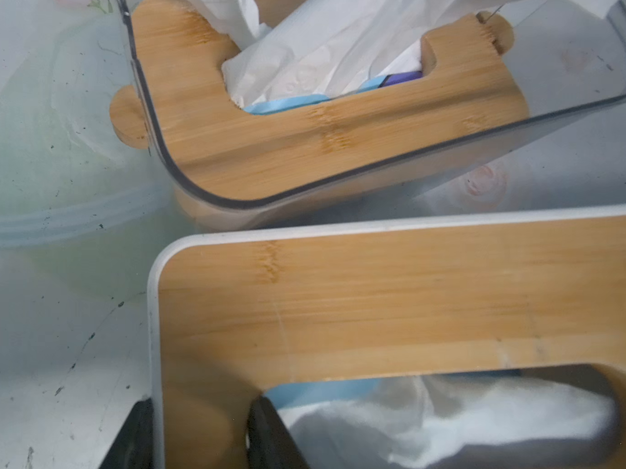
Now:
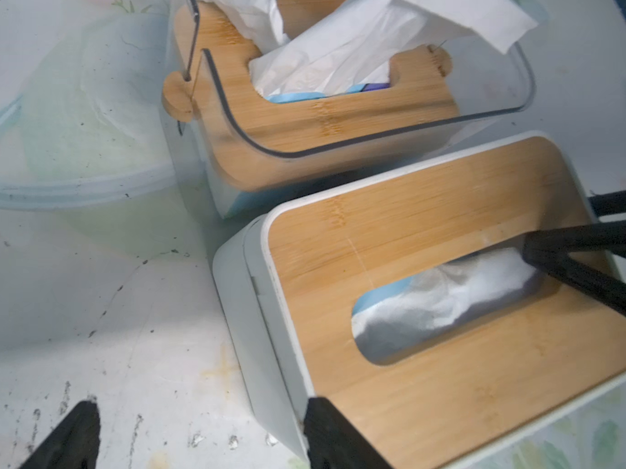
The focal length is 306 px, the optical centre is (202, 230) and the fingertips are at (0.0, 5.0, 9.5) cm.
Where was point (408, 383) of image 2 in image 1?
out of view
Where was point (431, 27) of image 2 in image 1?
out of view
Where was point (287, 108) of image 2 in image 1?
[275, 119]
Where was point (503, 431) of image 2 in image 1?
out of view
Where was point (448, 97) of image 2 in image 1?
[509, 82]
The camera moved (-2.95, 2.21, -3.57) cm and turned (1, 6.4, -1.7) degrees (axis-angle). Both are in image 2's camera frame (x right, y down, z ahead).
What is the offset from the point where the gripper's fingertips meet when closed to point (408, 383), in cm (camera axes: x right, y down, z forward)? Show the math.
Match in image 1: out of view, so can't triangulate
Depth ≈ 13.7 cm
Right of the camera ≈ 9.2 cm
Down from the camera ≈ 6.4 cm
Offset = (right, down, depth) - fingertips = (9.2, 6.4, 13.7) - (0.0, 5.0, 9.5) = (9.2, 1.4, 4.2) cm
Is that point where the fingertips would close? no
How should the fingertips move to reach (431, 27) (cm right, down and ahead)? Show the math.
Match in image 1: out of view, so can't triangulate
Depth ≈ 14.2 cm
Right of the camera ≈ 10.6 cm
Down from the camera ≈ -8.8 cm
Offset = (right, down, depth) - fingertips = (10.6, -8.8, 14.2) - (0.0, 5.0, 9.5) = (10.6, -13.8, 4.7) cm
Is that point where the fingertips would close? no
